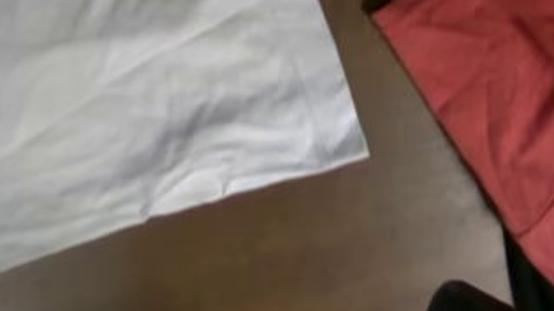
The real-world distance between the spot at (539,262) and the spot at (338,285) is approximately 12 centimetres.
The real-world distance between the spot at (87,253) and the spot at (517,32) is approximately 29 centimetres.
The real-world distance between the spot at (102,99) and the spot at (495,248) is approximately 26 centimetres.
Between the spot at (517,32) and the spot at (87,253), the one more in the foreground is the spot at (517,32).
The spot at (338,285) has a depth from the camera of 40 centimetres.
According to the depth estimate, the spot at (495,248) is 39 centimetres from the camera.
